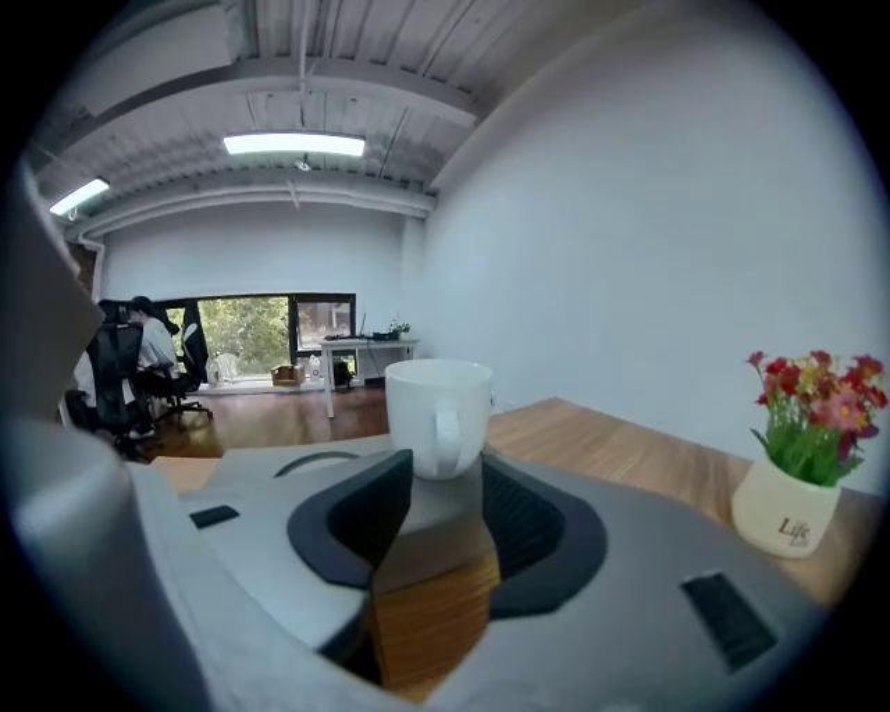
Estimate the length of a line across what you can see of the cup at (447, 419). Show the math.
Actual span ≈ 6.9 cm
Endpoints: (388, 419), (487, 419)
Apparent span = 487 − 388 = 99 px
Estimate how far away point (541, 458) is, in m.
0.265
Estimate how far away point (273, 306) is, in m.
2.552
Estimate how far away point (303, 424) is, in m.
1.724
